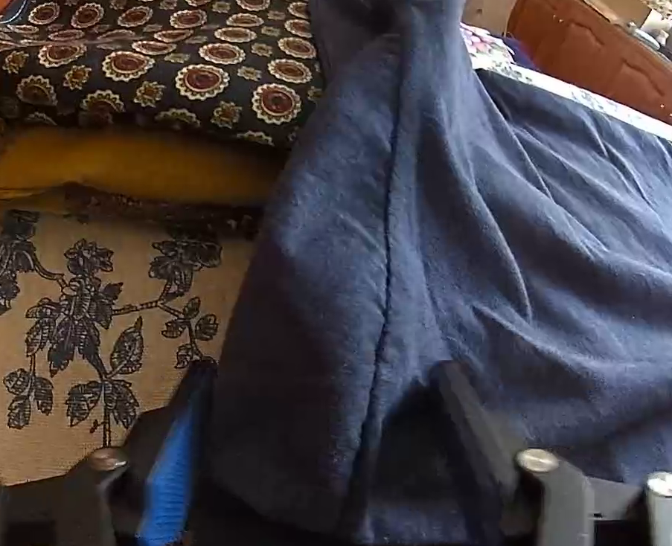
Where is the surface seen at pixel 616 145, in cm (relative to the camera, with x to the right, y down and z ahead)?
(21.2, -9.4, 29.0)

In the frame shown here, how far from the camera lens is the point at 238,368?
9.8 cm

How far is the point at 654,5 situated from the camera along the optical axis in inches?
50.94

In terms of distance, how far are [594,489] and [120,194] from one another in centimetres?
14.3

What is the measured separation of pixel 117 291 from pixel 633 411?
17.7 centimetres

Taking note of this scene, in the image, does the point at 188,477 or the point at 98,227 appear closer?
the point at 188,477

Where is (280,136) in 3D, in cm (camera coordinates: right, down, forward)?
(-1.6, -3.8, 12.5)

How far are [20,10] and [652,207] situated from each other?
14.48 inches

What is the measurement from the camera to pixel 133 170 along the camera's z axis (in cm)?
12.2

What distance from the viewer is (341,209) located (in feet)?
0.350

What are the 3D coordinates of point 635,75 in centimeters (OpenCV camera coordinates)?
(110.8, -71.2, 131.5)

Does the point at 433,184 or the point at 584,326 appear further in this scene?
the point at 584,326

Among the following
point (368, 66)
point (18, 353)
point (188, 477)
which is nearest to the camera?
point (188, 477)

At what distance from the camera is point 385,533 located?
93 mm

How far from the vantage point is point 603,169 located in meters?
0.258

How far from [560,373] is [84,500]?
129 millimetres

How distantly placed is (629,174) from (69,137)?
12.68 inches

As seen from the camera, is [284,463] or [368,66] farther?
[368,66]

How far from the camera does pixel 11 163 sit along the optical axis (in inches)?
4.65

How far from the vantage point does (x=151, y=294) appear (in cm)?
13.4

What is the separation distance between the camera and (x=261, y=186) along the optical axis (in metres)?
0.136

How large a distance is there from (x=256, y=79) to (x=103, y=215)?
72 millimetres

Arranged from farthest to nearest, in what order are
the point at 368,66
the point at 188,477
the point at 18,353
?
the point at 368,66
the point at 18,353
the point at 188,477
